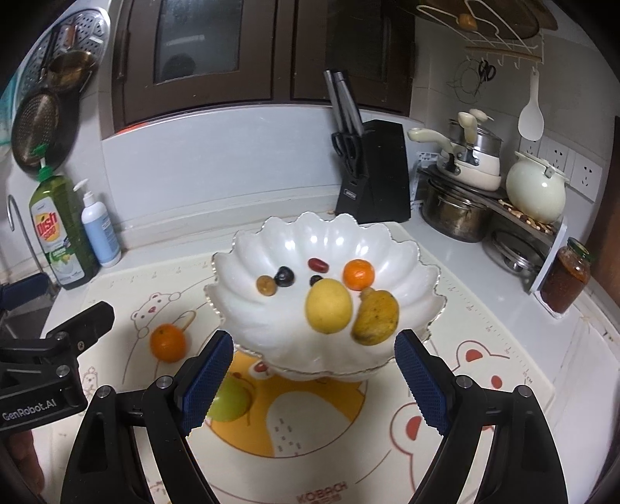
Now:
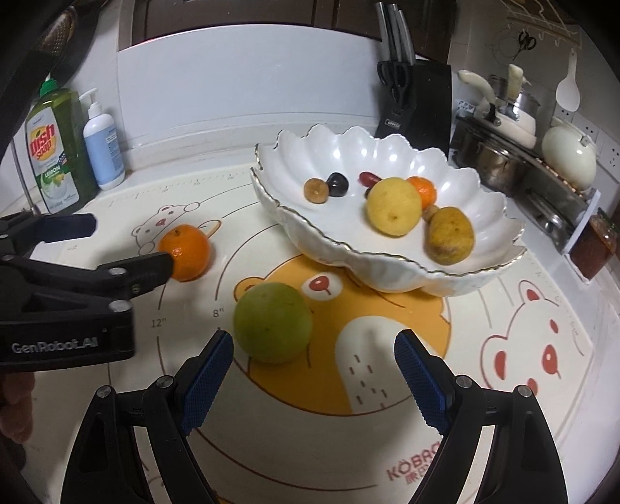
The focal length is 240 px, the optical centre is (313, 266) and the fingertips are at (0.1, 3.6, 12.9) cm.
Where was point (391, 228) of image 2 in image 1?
[319, 326]
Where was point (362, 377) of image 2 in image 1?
[283, 434]
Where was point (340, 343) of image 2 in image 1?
[271, 409]
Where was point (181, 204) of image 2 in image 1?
[167, 293]
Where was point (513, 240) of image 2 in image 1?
[429, 322]
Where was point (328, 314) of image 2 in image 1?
[265, 388]
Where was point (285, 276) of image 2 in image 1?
[237, 361]
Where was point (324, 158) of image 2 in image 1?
[278, 250]
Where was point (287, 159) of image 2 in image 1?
[243, 258]
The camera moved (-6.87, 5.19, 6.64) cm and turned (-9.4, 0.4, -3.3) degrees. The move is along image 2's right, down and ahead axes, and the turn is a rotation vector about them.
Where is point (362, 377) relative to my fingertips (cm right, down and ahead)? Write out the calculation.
Match in image 1: (283, 434)
Lens distortion: too large to triangulate
Depth ≈ 14.0 cm
Right of the camera ≈ 3.2 cm
Down from the camera ≈ 7.1 cm
Offset = (right, down, depth) − fingertips = (3.2, 7.1, 14.0) − (0.1, 3.6, 12.9) = (3.1, 3.5, 1.1) cm
Between the fingers? no
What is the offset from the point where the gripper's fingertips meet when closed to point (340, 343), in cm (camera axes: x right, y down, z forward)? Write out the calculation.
Match in image 1: (271, 409)
Lens distortion: too large to triangulate
Depth ≈ 15.6 cm
Right of the camera ≈ 1.8 cm
Down from the camera ≈ 5.2 cm
Offset = (right, down, depth) − fingertips = (1.8, 5.2, 15.6) − (0.1, 3.6, 12.9) = (1.7, 1.6, 2.7) cm
Between the fingers? no
